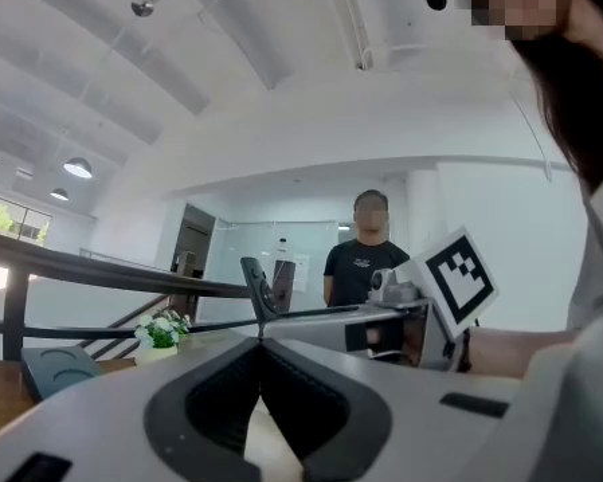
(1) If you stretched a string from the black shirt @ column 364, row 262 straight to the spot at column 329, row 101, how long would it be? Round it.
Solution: 1.8m
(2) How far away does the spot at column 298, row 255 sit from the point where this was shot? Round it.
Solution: 3.5m
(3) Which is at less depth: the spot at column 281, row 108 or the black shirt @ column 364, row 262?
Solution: the black shirt @ column 364, row 262
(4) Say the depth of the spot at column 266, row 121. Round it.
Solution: 2.1m
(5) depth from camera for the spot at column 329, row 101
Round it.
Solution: 1.9m
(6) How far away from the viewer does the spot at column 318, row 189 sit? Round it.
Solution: 3.6m
